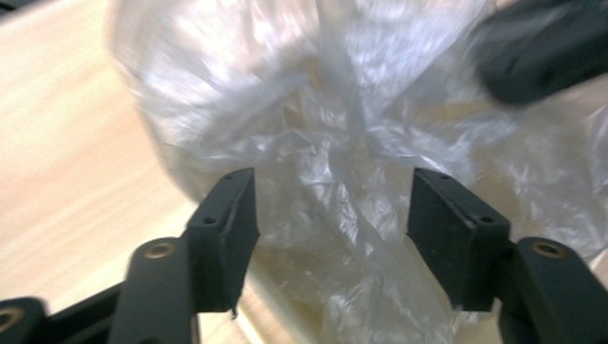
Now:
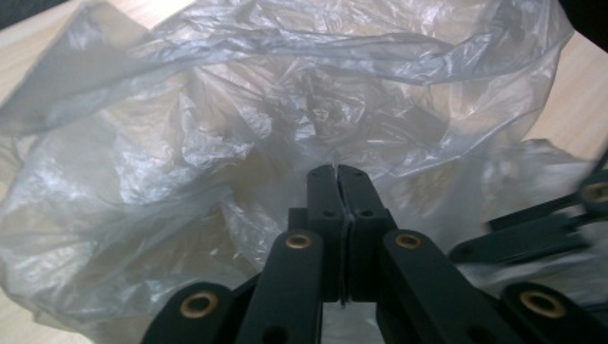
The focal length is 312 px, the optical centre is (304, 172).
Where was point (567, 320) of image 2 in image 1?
on the gripper
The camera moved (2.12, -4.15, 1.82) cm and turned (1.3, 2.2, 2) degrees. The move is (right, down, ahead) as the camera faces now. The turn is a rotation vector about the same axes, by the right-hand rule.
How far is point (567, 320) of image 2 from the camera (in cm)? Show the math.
Same point in image 1: it moves with the camera, so can't triangulate
Depth ≈ 5.5 cm
